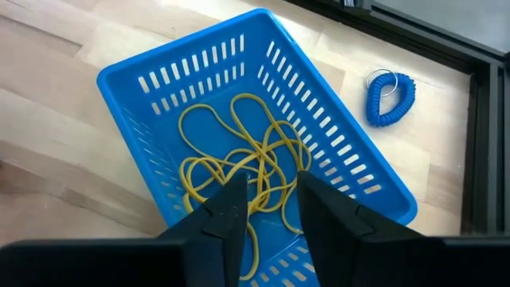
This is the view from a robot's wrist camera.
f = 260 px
The blue basket at 355,155 never gets reached by a sideways scan starting at the image centre if the scan goes which way, right or left?

left

From the camera's view, does the blue coil at 389,100 add to the count of things on the gripper's left side?

no

For a grab at the centre of this view, which way should the robot correct to get the blue coil at 389,100, right or left?

right

The blue basket at 355,155 never gets reached by a sideways scan starting at the image centre if the scan goes which way, right or left?

left

